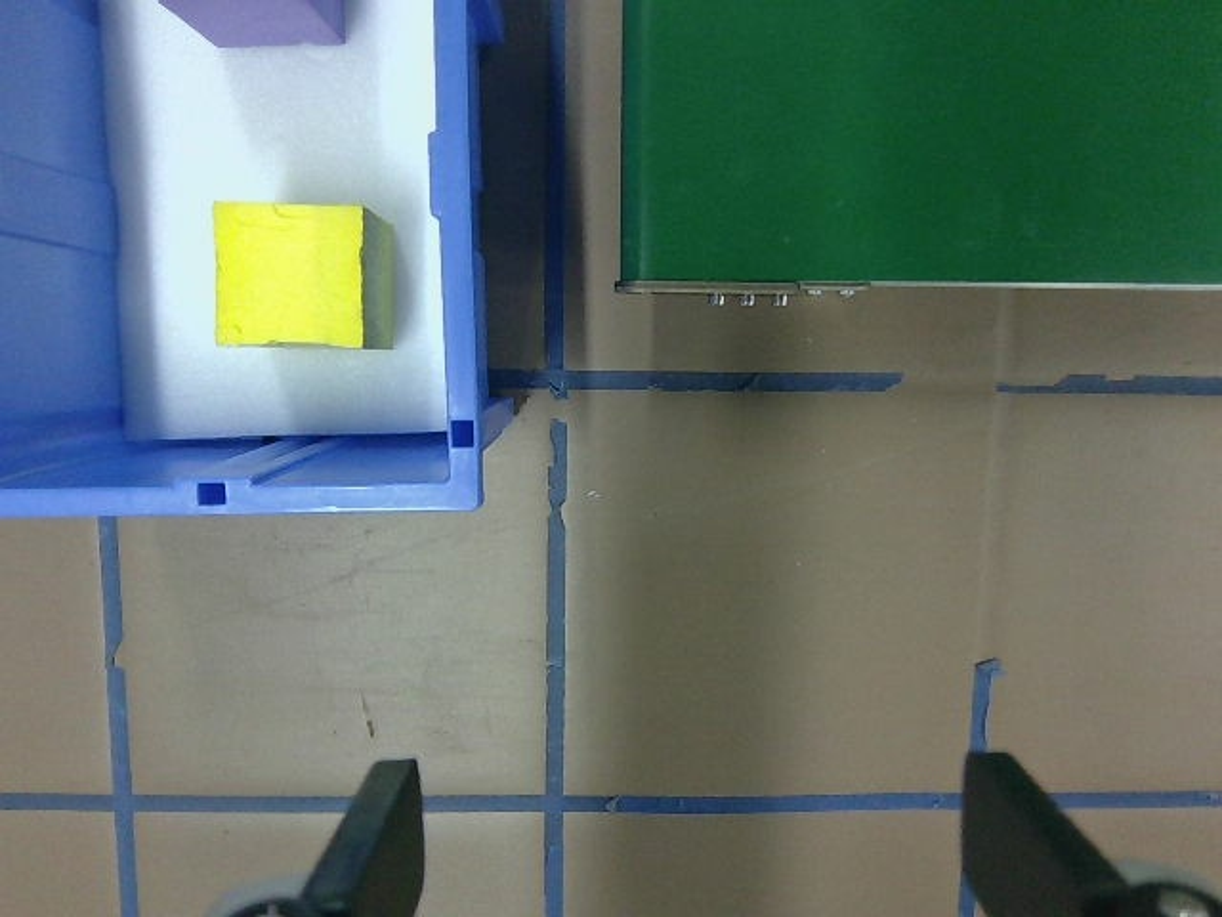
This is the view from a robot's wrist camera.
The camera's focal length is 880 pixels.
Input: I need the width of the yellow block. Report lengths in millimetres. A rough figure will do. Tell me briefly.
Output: Edge to edge, the yellow block spans 74 millimeters.
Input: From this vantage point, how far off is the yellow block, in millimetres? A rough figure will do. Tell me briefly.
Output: From the viewpoint of this photo, the yellow block is 382 millimeters away.
